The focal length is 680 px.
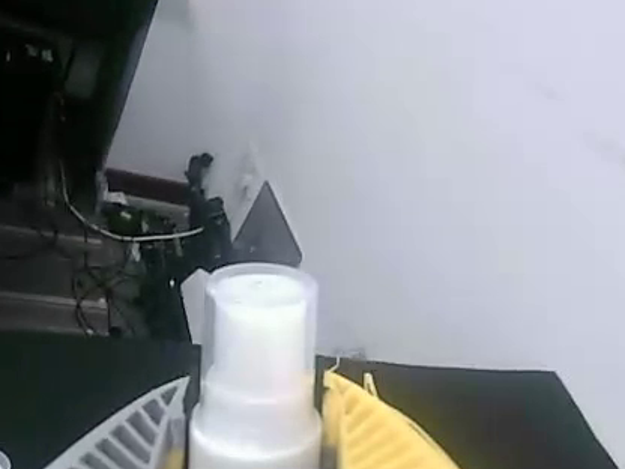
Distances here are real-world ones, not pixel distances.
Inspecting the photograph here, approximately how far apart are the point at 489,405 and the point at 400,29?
702 millimetres

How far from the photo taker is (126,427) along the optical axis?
0.11 m

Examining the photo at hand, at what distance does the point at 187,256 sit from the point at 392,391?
1.13 m

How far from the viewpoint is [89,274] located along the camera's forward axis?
1.72 m

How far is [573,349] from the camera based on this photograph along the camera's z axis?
31.45 inches

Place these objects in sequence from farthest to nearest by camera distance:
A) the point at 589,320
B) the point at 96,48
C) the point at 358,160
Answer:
the point at 96,48, the point at 358,160, the point at 589,320

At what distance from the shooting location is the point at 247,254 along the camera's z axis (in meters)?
1.57

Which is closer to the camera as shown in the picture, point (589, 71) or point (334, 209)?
point (589, 71)

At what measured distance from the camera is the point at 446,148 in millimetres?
1040

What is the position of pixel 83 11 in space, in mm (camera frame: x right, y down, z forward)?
(-542, -526, 1627)

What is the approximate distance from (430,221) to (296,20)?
0.67 m

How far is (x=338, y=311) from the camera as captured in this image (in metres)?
1.22

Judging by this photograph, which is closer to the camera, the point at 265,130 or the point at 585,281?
the point at 585,281

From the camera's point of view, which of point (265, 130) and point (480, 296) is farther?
point (265, 130)

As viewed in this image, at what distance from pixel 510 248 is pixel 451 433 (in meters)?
0.33

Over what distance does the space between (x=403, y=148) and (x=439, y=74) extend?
12.8cm

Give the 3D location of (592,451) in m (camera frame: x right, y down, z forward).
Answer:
(0.292, 0.227, 0.720)

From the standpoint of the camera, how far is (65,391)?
524mm

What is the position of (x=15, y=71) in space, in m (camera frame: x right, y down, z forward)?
(-0.727, -0.399, 1.674)

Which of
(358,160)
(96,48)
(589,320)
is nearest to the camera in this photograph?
(589,320)

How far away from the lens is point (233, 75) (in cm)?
175.7

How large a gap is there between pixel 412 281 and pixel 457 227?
0.390ft

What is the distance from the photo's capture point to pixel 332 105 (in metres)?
1.33
